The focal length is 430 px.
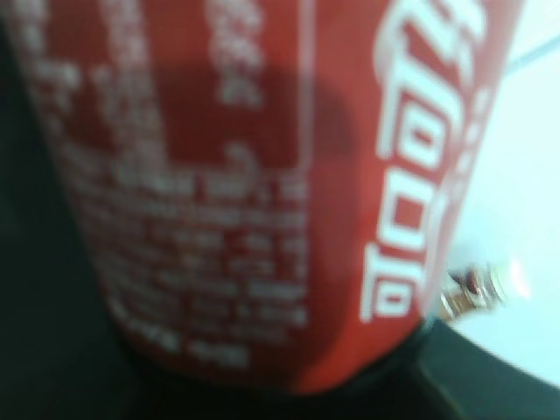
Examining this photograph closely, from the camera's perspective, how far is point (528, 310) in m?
0.40

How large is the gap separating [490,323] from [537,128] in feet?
0.63

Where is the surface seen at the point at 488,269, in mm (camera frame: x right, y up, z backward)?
(155, -56, -324)

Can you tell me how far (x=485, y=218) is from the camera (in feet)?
1.28

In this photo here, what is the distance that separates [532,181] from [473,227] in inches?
2.55

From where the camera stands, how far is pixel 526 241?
38.0 cm

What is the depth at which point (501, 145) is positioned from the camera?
1.190 ft

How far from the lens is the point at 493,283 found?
31.6cm

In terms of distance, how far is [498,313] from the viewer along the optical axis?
16.24 inches

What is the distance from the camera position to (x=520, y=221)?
37.8 cm

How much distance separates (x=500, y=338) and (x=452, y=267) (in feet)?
0.27

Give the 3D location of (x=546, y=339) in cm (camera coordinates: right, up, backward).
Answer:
(24.4, -13.5, -39.9)

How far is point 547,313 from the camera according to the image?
1.279 feet

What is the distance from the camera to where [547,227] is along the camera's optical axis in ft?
1.21

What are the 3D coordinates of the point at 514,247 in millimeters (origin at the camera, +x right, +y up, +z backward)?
(208, -48, -387)
